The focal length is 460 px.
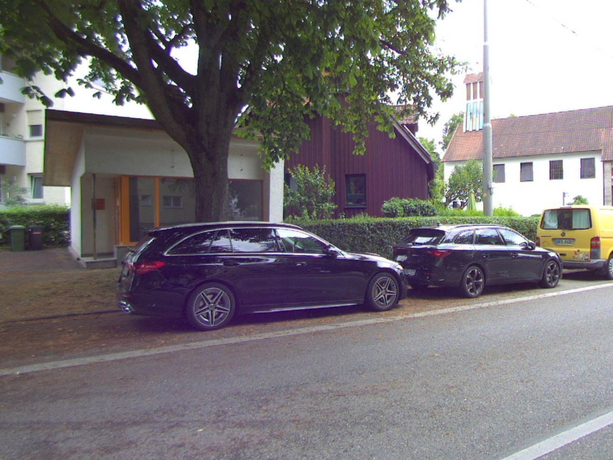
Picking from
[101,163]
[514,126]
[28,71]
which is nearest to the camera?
[28,71]

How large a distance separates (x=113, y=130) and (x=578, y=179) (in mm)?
50626

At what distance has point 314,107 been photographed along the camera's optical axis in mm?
8686

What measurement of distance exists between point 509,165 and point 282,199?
44299 mm

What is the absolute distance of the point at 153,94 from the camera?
879 centimetres

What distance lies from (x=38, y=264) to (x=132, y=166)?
139 inches

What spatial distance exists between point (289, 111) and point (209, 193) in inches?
113

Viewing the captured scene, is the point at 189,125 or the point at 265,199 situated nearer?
the point at 189,125

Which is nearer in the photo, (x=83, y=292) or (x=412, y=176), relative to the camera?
(x=83, y=292)

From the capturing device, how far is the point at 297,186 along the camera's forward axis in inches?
688

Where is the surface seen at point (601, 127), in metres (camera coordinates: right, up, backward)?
(33.39, 11.15, -48.44)

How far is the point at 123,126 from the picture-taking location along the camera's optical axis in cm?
1313

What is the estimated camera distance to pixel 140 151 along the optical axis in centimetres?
1375

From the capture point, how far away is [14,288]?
31.1ft

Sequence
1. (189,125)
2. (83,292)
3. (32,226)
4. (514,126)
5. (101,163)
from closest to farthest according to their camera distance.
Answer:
(83,292) < (189,125) < (101,163) < (32,226) < (514,126)

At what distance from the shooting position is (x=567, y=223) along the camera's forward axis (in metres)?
13.1

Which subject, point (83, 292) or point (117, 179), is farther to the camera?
point (117, 179)

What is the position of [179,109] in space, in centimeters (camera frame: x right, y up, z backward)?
(-255, 236, -956)

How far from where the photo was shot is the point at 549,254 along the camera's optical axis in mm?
10378

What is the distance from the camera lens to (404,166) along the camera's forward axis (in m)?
18.8

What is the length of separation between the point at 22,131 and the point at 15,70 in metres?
17.4

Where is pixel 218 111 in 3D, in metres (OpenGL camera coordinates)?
(-1.71, 2.27, -9.28)

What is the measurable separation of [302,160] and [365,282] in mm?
11635
